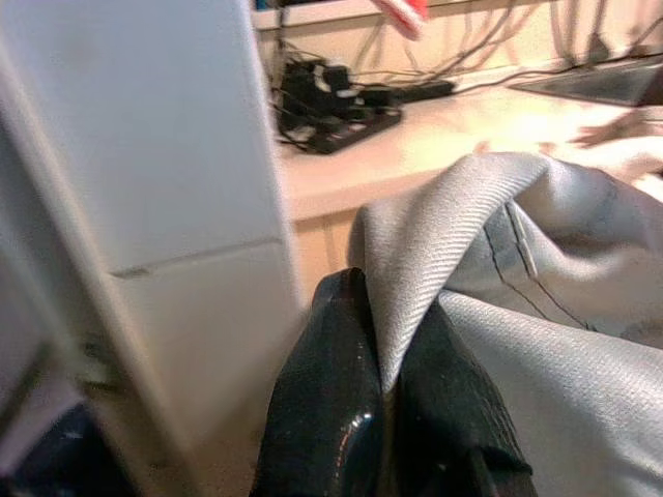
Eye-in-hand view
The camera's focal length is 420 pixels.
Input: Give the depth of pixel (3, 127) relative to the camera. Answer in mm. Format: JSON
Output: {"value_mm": 223}
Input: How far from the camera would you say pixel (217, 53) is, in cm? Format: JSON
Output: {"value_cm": 24.7}
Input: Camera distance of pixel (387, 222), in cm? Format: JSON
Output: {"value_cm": 7.9}
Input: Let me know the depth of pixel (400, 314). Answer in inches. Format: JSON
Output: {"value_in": 2.6}
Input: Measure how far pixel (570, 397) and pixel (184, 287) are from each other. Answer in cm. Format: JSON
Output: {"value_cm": 28.3}
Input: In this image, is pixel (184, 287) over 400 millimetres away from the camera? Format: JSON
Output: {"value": false}
